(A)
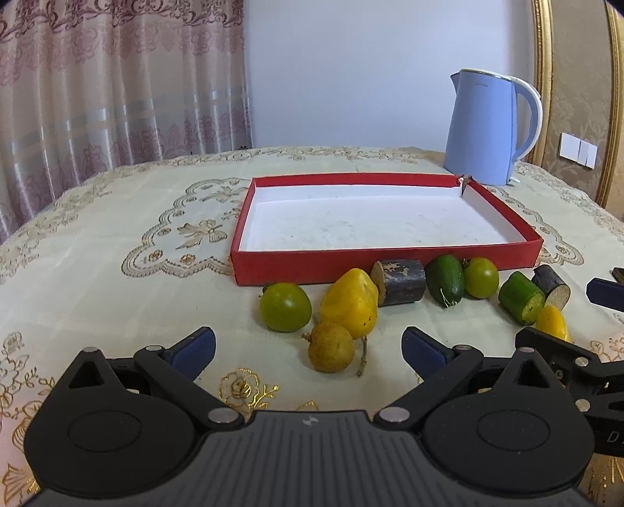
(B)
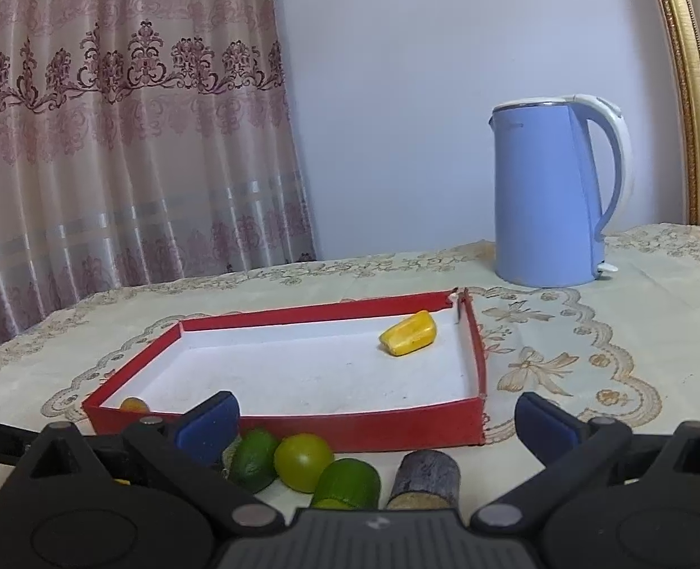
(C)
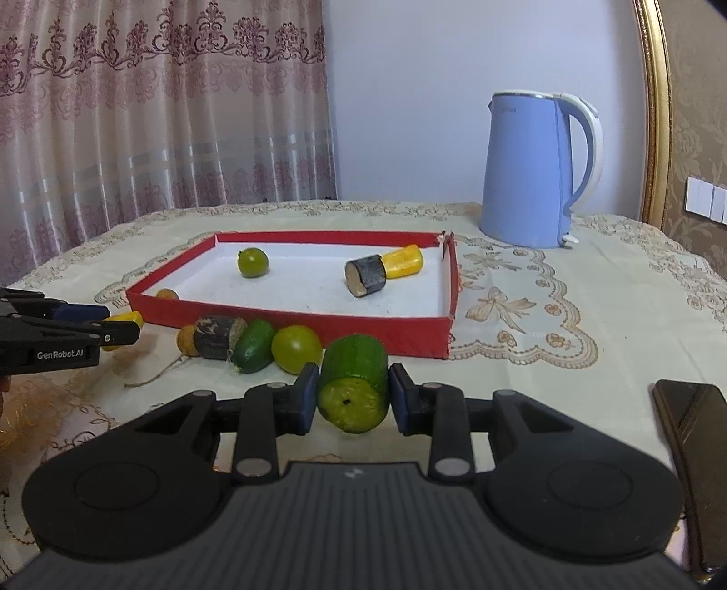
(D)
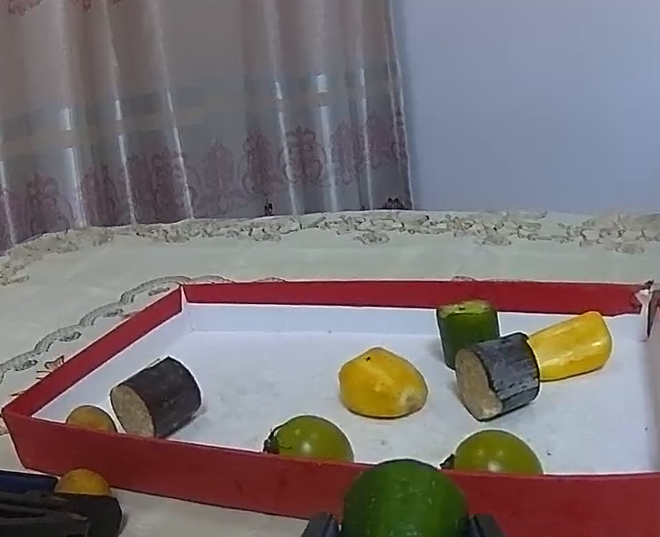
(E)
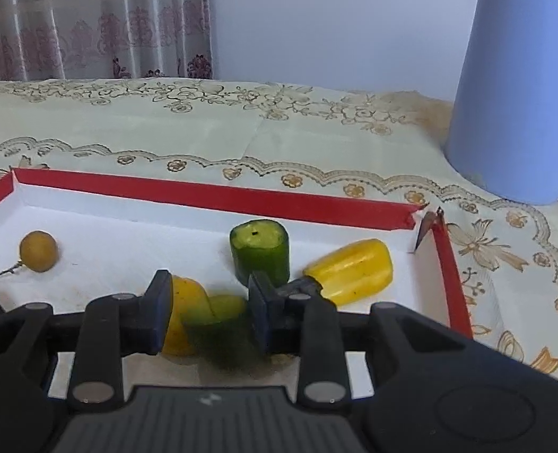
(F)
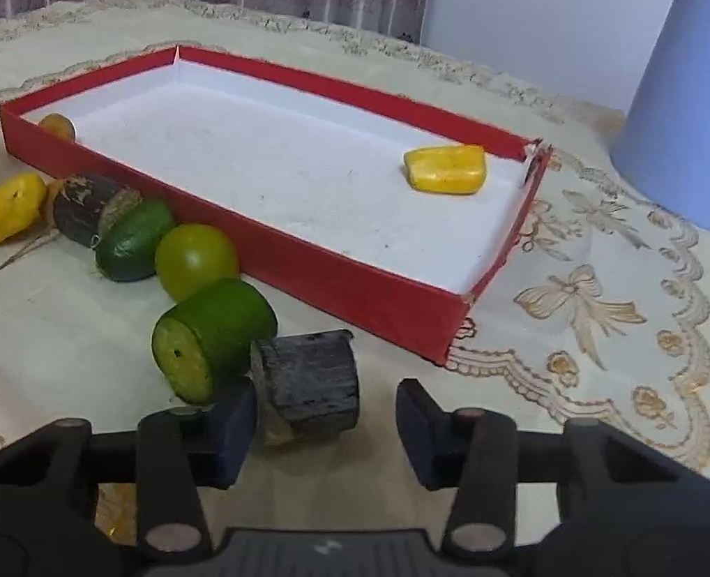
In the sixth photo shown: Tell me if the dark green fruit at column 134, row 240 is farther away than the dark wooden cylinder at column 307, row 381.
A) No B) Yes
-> B
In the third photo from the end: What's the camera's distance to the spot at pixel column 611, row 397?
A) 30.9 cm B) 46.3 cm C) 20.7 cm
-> A
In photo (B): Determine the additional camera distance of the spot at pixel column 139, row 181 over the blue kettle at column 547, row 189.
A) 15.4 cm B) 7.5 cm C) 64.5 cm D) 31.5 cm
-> C
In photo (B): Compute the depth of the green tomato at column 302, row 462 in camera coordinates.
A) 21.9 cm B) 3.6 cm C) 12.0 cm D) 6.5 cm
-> A
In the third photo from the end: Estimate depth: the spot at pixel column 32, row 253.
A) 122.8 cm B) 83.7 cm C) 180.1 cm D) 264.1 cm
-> B
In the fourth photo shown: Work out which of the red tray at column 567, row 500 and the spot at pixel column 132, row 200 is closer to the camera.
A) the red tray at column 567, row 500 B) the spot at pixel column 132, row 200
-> A
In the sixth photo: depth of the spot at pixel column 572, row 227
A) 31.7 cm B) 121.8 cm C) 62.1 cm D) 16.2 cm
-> A
